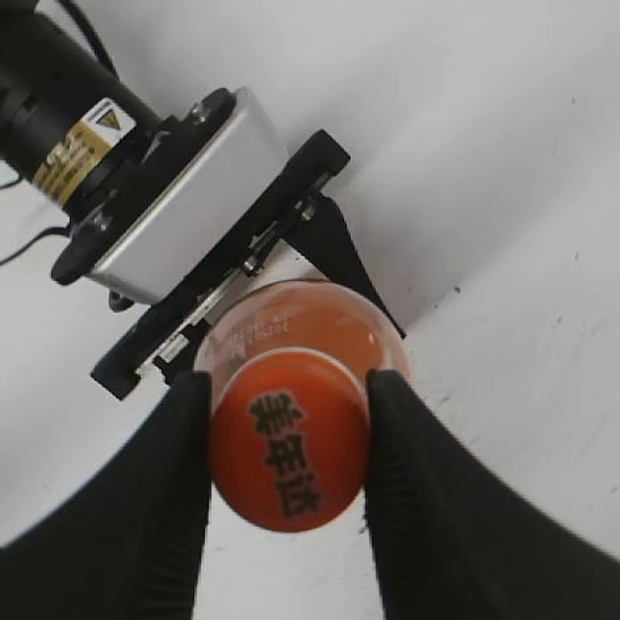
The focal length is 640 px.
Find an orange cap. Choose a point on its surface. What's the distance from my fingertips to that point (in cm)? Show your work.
Where the fingertips would meet: at (291, 425), depth ≈ 12.1 cm
Orange cap: at (289, 440), depth ≈ 11.2 cm
Forward = object depth - fingertip depth = 11.2 - 12.1 = -0.9 cm
Right of the fingertips ≈ 0.0 cm
Down from the fingertips ≈ 0.1 cm
Total distance = √(forward² + right² + down²) = √((-0.9)² + 0.0² + 0.1²) = 0.9 cm
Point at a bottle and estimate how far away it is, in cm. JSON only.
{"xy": [289, 355], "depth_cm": 11.9}
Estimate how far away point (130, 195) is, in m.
0.197
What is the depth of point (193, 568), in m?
0.100
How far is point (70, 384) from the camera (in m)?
0.362
